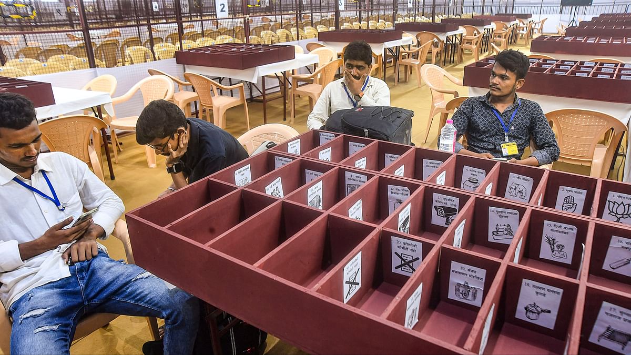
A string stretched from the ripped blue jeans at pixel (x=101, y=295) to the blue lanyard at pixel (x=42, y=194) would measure 41 centimetres.
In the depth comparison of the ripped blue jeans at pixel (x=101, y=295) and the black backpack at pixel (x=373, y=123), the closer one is the ripped blue jeans.
